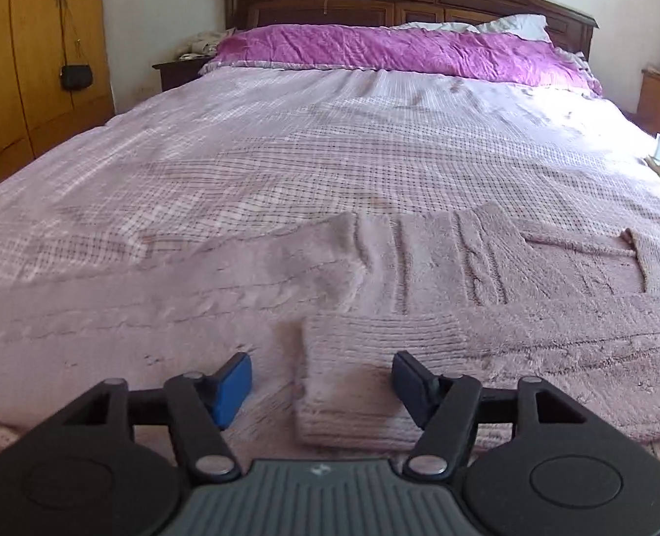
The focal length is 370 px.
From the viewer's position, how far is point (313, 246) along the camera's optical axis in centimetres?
25.2

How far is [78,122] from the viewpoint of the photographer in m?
1.760

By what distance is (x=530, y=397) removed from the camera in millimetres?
81

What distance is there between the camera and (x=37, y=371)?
153 mm

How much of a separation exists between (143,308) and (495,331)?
0.204 m

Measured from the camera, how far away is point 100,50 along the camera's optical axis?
5.709 feet

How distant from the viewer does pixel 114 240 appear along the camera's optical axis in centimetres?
26.5

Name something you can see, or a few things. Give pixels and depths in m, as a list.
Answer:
- pink cardigan (463, 274): 0.232 m

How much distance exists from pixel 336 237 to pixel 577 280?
0.184m

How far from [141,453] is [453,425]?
0.067 meters

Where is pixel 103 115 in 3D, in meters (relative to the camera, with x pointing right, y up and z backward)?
(-1.518, 1.034, -1.973)

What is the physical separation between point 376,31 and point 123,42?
67.38 inches

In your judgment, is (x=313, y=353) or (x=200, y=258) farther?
(x=200, y=258)

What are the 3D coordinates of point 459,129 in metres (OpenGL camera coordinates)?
(0.205, 0.218, -0.526)

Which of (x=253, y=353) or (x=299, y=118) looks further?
(x=299, y=118)

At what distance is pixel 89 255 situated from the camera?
251mm

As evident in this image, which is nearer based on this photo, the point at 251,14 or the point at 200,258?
the point at 200,258

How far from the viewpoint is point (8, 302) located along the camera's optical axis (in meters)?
0.200
